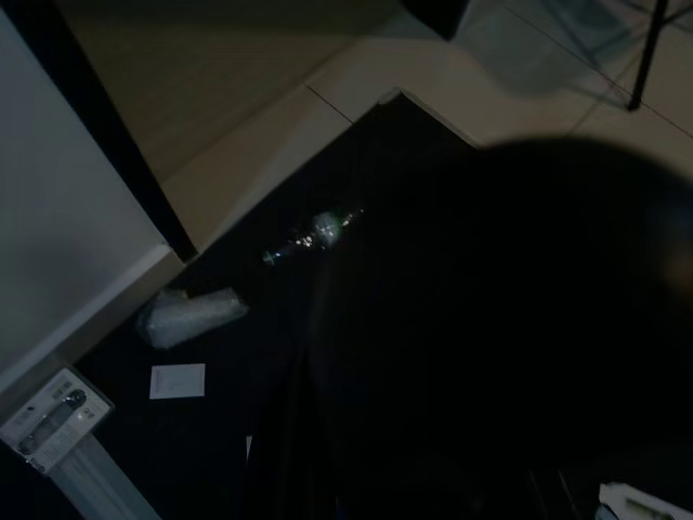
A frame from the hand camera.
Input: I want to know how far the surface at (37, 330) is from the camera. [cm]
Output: Estimated at 54.6 cm.
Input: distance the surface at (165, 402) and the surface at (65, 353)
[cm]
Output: My estimate is 14.9 cm.
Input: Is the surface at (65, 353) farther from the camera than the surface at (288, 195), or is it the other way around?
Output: The surface at (288, 195) is more distant.
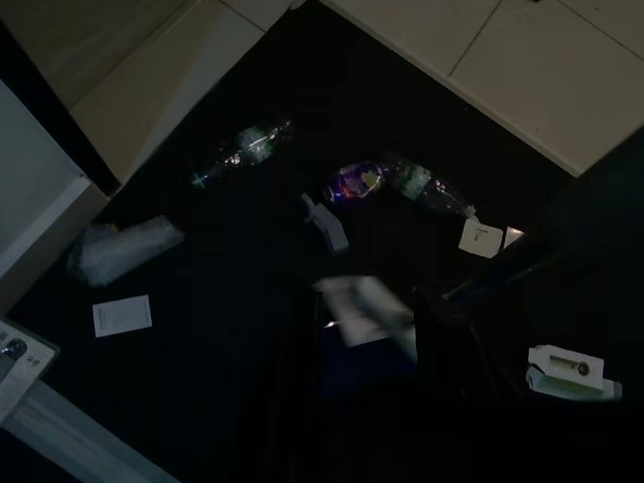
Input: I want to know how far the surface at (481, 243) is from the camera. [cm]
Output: Estimated at 74.5 cm.
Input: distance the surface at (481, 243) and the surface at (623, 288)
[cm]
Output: My estimate is 29.0 cm.
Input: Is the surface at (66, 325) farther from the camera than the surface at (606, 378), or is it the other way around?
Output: The surface at (606, 378) is more distant.
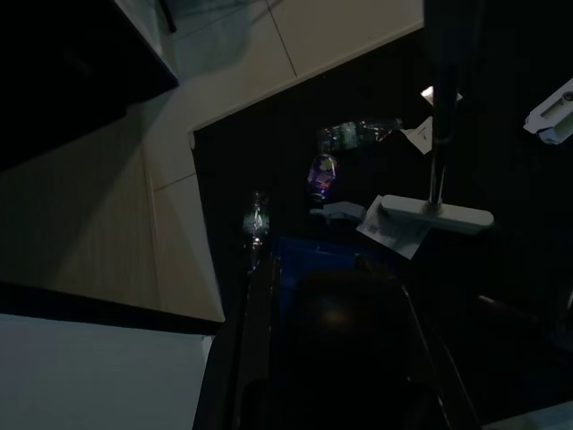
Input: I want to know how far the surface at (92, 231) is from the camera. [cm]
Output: Estimated at 96.5 cm.
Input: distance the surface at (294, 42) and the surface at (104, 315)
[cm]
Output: My estimate is 81.8 cm.
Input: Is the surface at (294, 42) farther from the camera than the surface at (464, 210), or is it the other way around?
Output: The surface at (294, 42) is more distant.
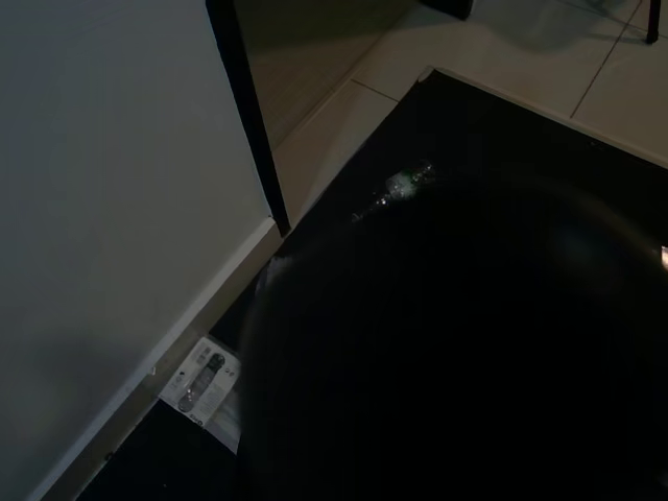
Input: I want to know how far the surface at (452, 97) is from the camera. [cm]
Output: Estimated at 91.3 cm.
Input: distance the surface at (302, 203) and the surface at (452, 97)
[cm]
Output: My estimate is 41.1 cm.
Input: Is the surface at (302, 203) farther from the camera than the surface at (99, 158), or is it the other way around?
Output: The surface at (302, 203) is more distant.
